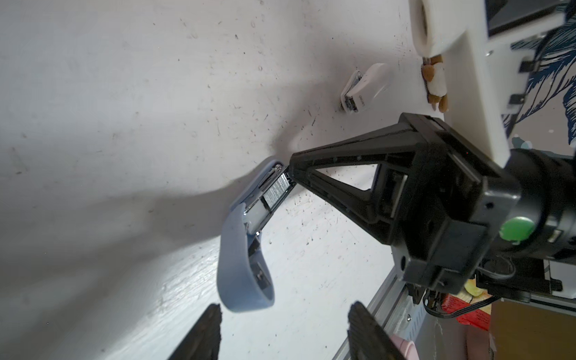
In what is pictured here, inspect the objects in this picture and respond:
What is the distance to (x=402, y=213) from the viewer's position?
13.7 centimetres

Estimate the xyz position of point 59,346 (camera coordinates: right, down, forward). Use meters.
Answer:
(-0.093, 0.063, 0.093)

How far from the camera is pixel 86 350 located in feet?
0.323

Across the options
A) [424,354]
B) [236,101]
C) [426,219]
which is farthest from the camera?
[424,354]

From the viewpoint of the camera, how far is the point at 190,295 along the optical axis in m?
0.131

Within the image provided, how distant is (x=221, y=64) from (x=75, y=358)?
15.4cm

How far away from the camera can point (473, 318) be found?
1.623 ft

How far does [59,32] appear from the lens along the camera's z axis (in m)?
0.093

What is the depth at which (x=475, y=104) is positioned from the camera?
4.39 inches

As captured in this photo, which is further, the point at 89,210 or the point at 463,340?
the point at 463,340

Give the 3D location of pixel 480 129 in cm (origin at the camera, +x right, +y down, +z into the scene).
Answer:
(9.3, -2.3, 11.4)

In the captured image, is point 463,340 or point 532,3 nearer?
point 532,3

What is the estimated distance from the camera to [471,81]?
10.8 centimetres

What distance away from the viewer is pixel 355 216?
0.155 metres

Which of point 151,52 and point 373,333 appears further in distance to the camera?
point 151,52

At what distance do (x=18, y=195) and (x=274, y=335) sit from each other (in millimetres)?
163

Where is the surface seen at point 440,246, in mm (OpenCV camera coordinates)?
(72, 29, 112)

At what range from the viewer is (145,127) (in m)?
0.114

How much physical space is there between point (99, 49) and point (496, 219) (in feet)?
0.608

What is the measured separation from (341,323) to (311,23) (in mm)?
270

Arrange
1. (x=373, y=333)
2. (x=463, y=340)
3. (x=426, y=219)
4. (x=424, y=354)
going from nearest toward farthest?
(x=373, y=333), (x=426, y=219), (x=424, y=354), (x=463, y=340)

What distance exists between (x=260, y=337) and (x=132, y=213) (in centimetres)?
11.7

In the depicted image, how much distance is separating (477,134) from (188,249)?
0.161m
